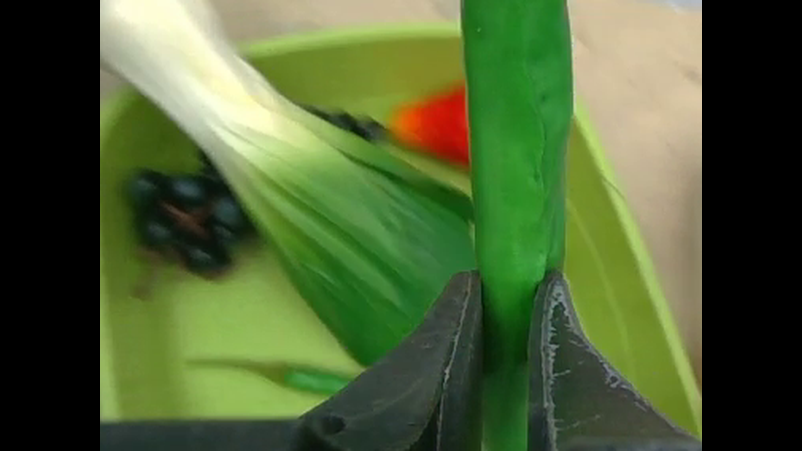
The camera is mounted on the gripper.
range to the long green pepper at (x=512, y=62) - 114 millimeters
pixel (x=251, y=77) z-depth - 354 millimeters
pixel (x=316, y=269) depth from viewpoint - 373 millimeters
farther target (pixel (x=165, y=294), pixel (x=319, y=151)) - pixel (x=165, y=294)
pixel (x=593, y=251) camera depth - 419 millimeters
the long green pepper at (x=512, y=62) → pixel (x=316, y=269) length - 271 millimeters
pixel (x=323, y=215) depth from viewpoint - 360 millimeters
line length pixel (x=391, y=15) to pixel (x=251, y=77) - 186 millimeters
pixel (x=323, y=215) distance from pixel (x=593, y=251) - 169 millimeters
